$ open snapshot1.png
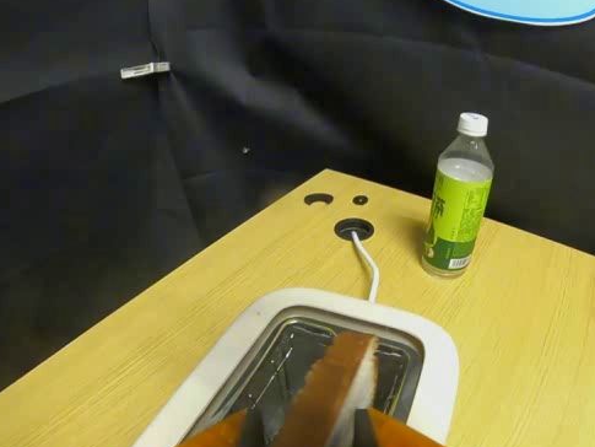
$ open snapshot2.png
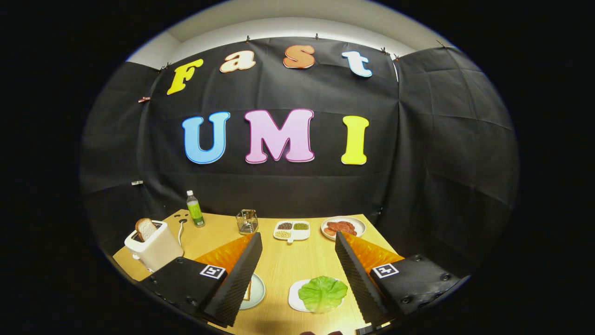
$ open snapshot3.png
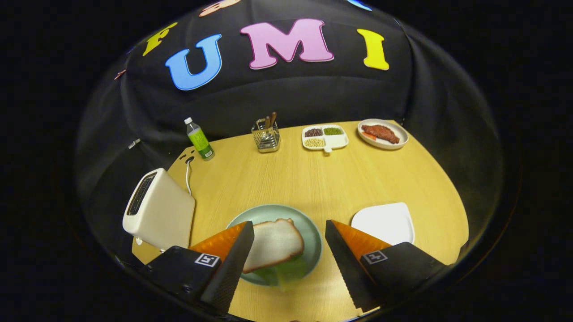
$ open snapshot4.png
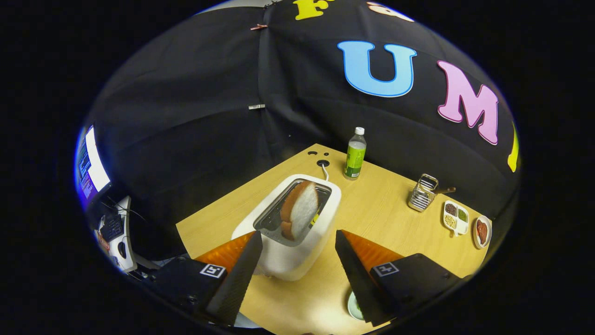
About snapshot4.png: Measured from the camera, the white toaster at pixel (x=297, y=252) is 175 mm away.
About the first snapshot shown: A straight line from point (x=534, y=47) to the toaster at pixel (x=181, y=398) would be 608 mm long.
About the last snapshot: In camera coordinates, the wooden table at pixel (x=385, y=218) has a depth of 394 mm.
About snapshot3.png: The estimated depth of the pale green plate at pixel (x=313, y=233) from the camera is 248 mm.
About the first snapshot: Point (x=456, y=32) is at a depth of 501 mm.
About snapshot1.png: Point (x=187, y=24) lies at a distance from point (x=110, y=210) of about 454 mm.
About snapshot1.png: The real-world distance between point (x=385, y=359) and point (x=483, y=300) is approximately 307 mm.
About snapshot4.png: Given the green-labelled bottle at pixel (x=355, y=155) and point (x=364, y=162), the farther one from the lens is point (x=364, y=162).
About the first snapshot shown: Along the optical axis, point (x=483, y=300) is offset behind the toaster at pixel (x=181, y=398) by 266 mm.
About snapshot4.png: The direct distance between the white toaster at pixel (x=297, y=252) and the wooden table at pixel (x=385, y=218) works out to 342 mm.
